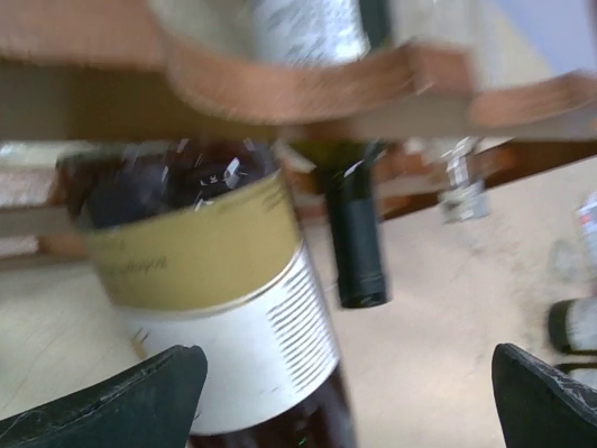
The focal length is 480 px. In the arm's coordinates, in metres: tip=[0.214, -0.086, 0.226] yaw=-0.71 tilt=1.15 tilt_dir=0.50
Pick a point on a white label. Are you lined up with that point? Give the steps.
White label: at (263, 336)
Spot straight below the gripper: (288, 357)
Offset right in the image ≈ -0.012 m
Offset up in the image ≈ 0.007 m
Image right, in the arm's axes = (cos(yaw), sin(yaw)) = (cos(-0.71), sin(-0.71)) = (0.758, -0.652)
Image up, in the arm's axes = (-sin(yaw), cos(yaw)) = (0.652, 0.758)
Move = offset right · image right + offset up · image up = -0.012 · (0.758, -0.652) + 0.007 · (0.652, 0.758) = (-0.005, 0.013) m
New position = tip + move = (0.214, -0.086) + (-0.005, 0.013) = (0.209, -0.073) m
Distance to move = √((-0.005)² + 0.013²) = 0.014 m
Lined up (within 0.02 m)? 0.014 < 0.02, so yes
